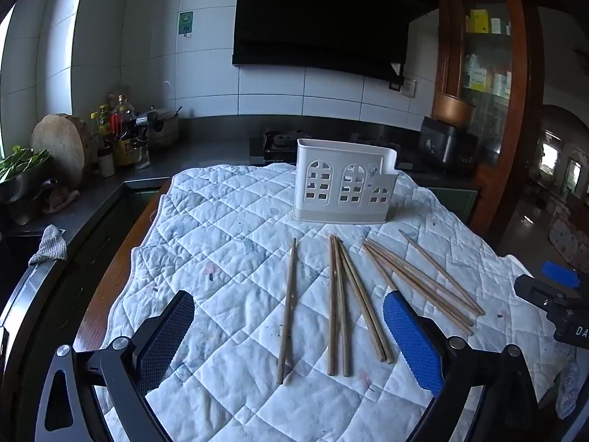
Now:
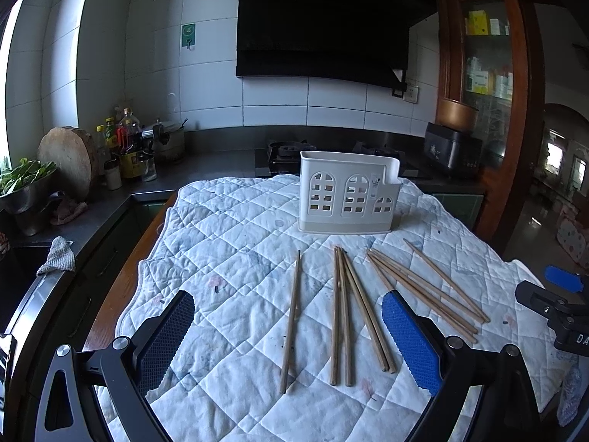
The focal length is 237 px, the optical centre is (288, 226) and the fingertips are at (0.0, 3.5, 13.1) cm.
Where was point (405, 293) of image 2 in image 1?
[401, 284]
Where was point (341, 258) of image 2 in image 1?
[336, 247]
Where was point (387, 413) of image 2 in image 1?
[385, 404]
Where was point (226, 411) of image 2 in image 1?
[222, 402]
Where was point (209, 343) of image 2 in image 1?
[204, 332]
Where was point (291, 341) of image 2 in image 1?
[287, 330]
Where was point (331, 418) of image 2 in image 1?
[330, 409]
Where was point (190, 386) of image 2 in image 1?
[185, 377]
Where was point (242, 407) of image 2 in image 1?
[238, 398]
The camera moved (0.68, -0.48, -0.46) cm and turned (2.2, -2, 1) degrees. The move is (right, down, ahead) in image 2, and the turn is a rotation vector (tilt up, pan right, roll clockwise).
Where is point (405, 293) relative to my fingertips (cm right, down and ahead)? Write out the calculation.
In image 1: (401, 284)
Lens distortion: too large to triangulate
Depth by eye: about 30.9 cm
Right of the camera: about 17.1 cm
Down from the camera: about 9.8 cm
From the fingertips = (right, down, depth) - fingertips = (17.1, 9.8, 30.9) - (0.0, 3.5, 13.1) = (17.1, 6.3, 17.8) cm
Between the fingers? no
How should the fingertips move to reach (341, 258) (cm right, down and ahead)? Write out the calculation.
In image 1: (336, 247)
Lens distortion: small
Corrected for the turn = (336, 247) rotated by (-2.2, 2, -1) degrees = (345, 255)
Shift in x = 345 - 341 = 4 px, too small to triangulate
Depth by eye: about 37.0 cm
Right of the camera = (x - centre x) * depth / focal length = (341 - 288) * 37.0 / 237 = 8.3 cm
Down from the camera = (y - centre y) * depth / focal length = (258 - 226) * 37.0 / 237 = 5.0 cm
From the fingertips = (right, down, depth) - fingertips = (8.3, 5.0, 37.0) - (0.0, 3.5, 13.1) = (8.3, 1.5, 23.9) cm
Between the fingers? no
